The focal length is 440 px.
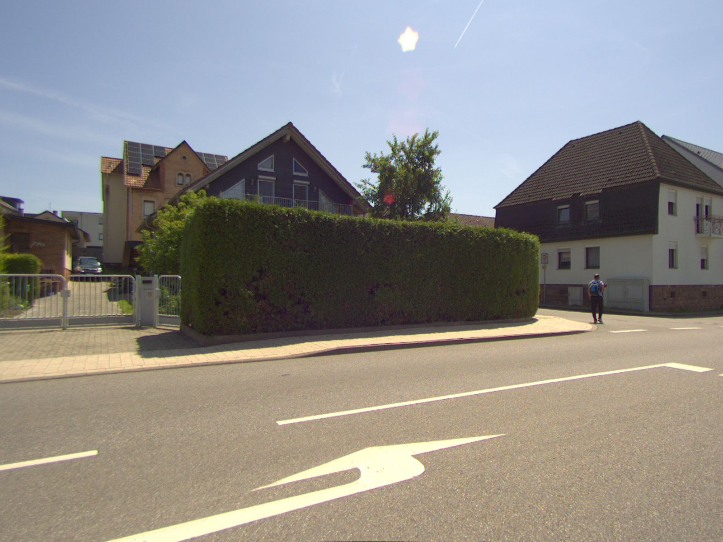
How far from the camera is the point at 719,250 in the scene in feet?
90.7

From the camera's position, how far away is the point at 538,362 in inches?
295

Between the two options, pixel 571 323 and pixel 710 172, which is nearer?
pixel 571 323

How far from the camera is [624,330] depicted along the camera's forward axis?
1207 cm

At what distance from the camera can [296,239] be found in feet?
31.9

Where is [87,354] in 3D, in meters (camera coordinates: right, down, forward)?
(-4.54, 1.33, 7.49)

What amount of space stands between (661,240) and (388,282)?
20692mm

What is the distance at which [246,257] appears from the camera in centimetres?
915

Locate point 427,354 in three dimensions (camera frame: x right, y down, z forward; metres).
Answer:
(1.20, 1.47, 8.10)

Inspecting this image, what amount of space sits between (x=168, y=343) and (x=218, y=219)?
256cm

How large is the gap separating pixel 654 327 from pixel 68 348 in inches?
584

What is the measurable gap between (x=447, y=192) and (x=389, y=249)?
1073 cm

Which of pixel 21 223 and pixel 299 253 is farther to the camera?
pixel 21 223

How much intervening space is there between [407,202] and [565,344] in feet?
38.6

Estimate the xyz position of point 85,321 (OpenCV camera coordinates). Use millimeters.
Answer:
(-6920, 1228, 11323)

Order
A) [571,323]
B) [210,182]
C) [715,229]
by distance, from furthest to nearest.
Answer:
1. [715,229]
2. [210,182]
3. [571,323]

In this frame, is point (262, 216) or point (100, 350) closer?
point (100, 350)

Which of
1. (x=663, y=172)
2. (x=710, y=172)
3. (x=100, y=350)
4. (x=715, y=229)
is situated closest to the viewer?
(x=100, y=350)

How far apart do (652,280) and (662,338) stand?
15270 millimetres

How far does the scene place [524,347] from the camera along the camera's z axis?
908 cm

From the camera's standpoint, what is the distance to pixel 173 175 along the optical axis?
42708 mm

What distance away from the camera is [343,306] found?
1030 cm

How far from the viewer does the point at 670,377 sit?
6498 mm
